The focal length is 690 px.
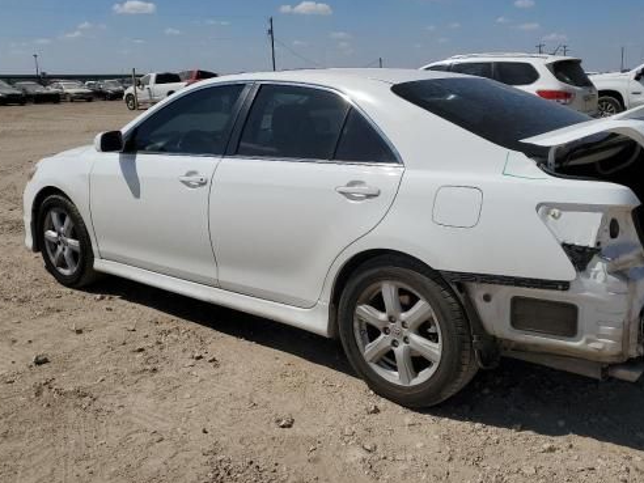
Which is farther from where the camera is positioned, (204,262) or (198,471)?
(204,262)

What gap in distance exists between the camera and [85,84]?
52655 mm

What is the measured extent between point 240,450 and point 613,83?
15.5m

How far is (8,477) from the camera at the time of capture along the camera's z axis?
294 cm

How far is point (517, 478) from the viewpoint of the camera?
9.18ft

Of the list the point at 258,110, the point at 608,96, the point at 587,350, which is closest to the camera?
the point at 587,350

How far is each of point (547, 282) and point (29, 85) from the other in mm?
50017

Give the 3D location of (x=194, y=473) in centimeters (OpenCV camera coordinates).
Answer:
(-53, 97, 292)

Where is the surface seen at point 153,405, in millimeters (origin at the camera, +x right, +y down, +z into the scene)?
(-852, 831, 3539)

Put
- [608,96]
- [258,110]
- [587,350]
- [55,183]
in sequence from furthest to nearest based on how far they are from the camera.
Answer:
[608,96] → [55,183] → [258,110] → [587,350]

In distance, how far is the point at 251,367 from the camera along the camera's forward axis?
3.95 m

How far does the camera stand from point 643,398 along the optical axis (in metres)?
3.38

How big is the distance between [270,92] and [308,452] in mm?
2007

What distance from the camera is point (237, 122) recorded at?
402 centimetres

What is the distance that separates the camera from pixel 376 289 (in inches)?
131

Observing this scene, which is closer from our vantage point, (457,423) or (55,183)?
(457,423)

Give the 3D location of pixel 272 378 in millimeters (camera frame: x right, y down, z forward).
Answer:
(-268, 754, 3793)

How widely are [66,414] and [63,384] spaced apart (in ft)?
1.21

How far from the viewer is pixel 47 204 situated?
5327mm

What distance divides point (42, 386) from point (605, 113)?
15.5 m

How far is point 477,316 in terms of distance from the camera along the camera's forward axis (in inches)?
118

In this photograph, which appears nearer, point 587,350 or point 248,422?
point 587,350

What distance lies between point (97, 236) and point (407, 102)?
2588mm
